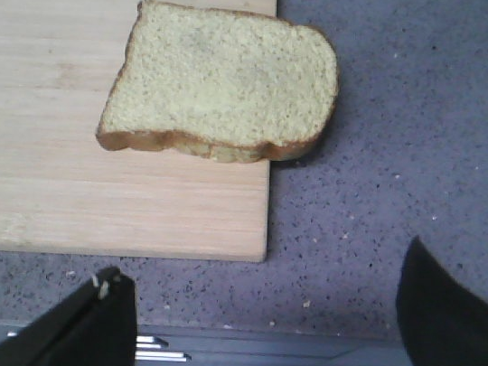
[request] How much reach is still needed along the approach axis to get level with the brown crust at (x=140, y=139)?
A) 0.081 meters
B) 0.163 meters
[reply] B) 0.163 meters
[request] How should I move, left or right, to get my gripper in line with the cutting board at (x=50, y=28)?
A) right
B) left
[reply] B) left
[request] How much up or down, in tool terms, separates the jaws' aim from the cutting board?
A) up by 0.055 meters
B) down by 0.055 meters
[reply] A) up by 0.055 meters
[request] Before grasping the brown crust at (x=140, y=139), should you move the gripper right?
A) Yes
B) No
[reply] B) No
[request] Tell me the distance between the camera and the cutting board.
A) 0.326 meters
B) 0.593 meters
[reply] A) 0.326 meters
